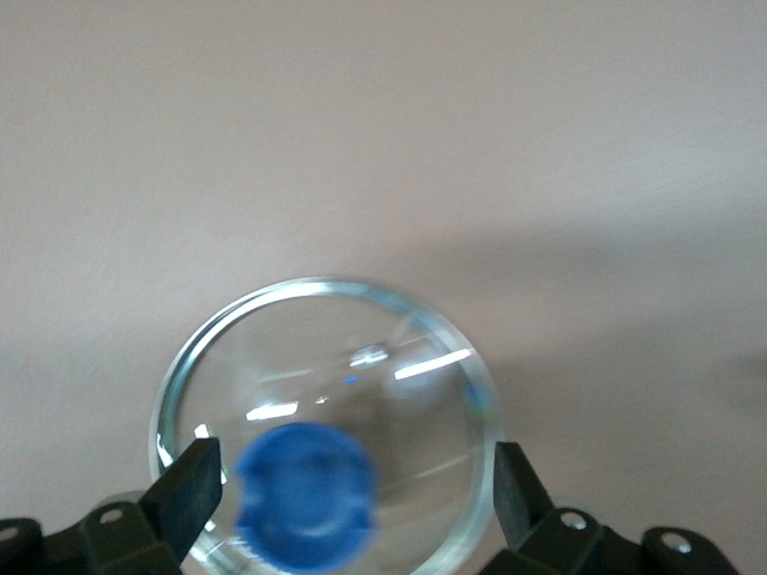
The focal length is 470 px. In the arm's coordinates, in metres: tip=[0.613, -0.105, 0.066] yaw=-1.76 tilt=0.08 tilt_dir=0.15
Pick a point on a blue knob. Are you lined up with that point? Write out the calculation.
Blue knob: at (305, 492)
Spot straight below the gripper: (361, 455)
Error right in the image ≈ -0.023 m
Error up in the image ≈ -0.015 m
Image right, in the arm's axes = (cos(yaw), sin(yaw)) = (cos(-1.76), sin(-1.76)) = (-0.188, -0.982)
Image up, in the arm's axes = (-sin(yaw), cos(yaw)) = (0.982, -0.188)
Move = error right × image right + error up × image up = -0.023 × (-0.188, -0.982) + (-0.015) × (0.982, -0.188) = (-0.010, 0.025) m
Target = tip + move = (0.613, -0.105) + (-0.010, 0.025) = (0.603, -0.080) m
Distance to move = √((-0.010)² + 0.025²) = 0.027 m
Lined up (within 0.02 m)? 0.027 ≥ 0.02, so no
